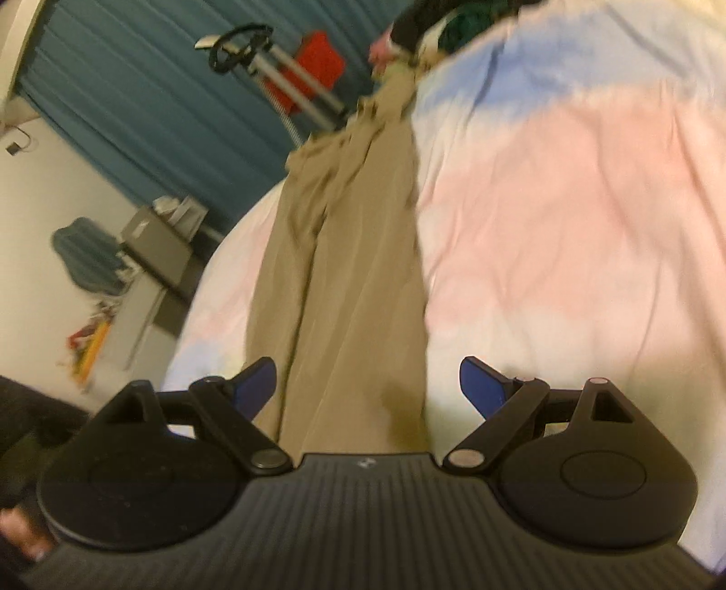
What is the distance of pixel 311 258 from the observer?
0.378 m

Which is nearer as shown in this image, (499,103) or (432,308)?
(432,308)

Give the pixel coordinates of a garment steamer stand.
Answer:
[282, 76]

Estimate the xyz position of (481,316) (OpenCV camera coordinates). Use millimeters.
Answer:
(76, 22, 217)

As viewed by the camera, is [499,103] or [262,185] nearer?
[499,103]

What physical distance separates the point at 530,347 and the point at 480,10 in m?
1.133

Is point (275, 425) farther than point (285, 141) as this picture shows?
No

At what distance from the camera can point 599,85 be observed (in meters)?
0.230

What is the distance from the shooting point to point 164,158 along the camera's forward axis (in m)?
1.629

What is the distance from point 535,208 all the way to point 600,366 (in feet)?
0.436

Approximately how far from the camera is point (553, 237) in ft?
0.685

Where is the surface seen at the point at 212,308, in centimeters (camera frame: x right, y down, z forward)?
(-27.6, 4.5, 55.1)

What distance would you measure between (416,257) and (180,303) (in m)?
1.357

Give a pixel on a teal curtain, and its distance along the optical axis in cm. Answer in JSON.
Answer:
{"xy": [135, 100], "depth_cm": 134.6}

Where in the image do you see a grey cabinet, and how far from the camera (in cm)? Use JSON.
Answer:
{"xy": [159, 253], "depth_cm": 126.6}

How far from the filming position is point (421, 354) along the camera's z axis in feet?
0.744

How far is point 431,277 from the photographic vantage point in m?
0.263

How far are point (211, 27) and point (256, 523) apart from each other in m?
1.807

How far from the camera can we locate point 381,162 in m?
0.388

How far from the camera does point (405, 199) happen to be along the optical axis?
1.070ft
